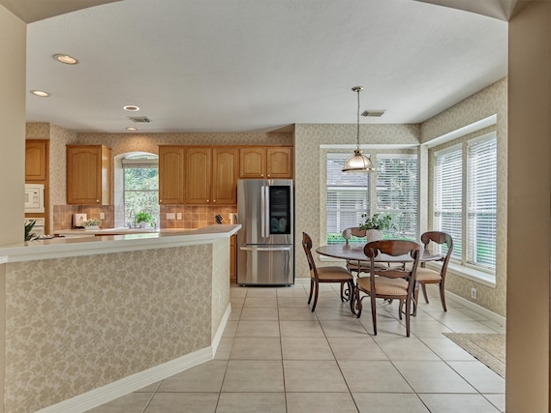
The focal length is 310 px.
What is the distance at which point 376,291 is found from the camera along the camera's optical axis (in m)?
3.00

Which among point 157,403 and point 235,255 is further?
point 235,255

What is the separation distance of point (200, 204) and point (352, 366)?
3555 millimetres

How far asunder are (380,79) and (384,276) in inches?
78.6

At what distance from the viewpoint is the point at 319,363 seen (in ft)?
7.88

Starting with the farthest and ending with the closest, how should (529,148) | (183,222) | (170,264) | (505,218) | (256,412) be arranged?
(183,222)
(505,218)
(170,264)
(256,412)
(529,148)

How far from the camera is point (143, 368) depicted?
2048 millimetres

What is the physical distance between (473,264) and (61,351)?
4.46 meters

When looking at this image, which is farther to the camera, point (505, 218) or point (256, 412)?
point (505, 218)

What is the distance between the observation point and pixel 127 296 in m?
1.96

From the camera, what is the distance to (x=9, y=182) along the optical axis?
1.56 meters

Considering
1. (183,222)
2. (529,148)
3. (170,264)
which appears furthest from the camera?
(183,222)

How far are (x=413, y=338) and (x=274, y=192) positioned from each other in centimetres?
272

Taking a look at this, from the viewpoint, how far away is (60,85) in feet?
10.7

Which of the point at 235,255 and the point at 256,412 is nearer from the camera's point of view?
the point at 256,412

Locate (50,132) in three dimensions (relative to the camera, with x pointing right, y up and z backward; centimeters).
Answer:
(-350, 116, -466)

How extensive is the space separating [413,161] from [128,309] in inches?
188

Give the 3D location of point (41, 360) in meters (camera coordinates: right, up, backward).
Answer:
(-1.27, -0.83, -1.62)

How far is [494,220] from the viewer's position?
3655 millimetres

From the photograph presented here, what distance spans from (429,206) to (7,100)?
17.1 feet

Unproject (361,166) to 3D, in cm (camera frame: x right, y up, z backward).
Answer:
(94, 43, -338)

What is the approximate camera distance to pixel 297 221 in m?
4.88

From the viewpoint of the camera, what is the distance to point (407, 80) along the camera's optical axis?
3239mm
